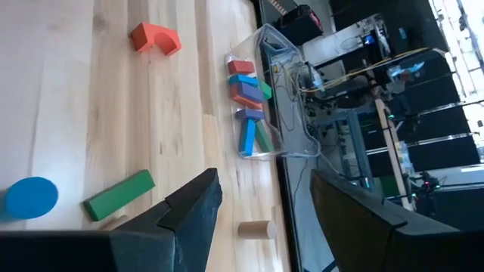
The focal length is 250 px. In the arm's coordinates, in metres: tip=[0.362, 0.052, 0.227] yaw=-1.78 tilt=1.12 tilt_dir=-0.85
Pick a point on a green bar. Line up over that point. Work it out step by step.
Green bar: at (108, 201)
Spot straight below the gripper: (74, 219)
Error right in the picture ≈ 0.022 m
Error up in the picture ≈ 0.019 m
Picture right, in the arm's axes = (cos(yaw), sin(yaw)) = (cos(-1.78), sin(-1.78)) = (-0.208, -0.978)
Picture up, in the arm's axes = (-sin(yaw), cos(yaw)) = (0.978, -0.208)
Move = error right × picture right + error up × picture up = 0.022 × (-0.208, -0.978) + 0.019 × (0.978, -0.208) = (0.014, -0.025) m
Goal = tip + move = (0.362, 0.052) + (0.014, -0.025) = (0.376, 0.027) m
Length of the move = √(0.014² + (-0.025)²) = 0.029 m
Lined up before the move (within 0.02 m)? 0.029 ≥ 0.02, so no
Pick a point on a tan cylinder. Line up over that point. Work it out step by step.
Tan cylinder: at (258, 230)
Spot straight below the gripper: (74, 219)
Error right in the picture ≈ 0.256 m
Error up in the picture ≈ 0.007 m (measured in the arm's xy plane; from this camera angle, the point appears below the landing spot)
Picture right, in the arm's axes = (cos(yaw), sin(yaw)) = (cos(-1.78), sin(-1.78)) = (-0.208, -0.978)
Picture up, in the arm's axes = (-sin(yaw), cos(yaw)) = (0.978, -0.208)
Move = error right × picture right + error up × picture up = 0.256 × (-0.208, -0.978) + 0.007 × (0.978, -0.208) = (-0.046, -0.252) m
Goal = tip + move = (0.362, 0.052) + (-0.046, -0.252) = (0.316, -0.200) m
Length of the move = √((-0.046)² + (-0.252)²) = 0.256 m
Lined up before the move (within 0.02 m)? 0.256 ≥ 0.02, so no
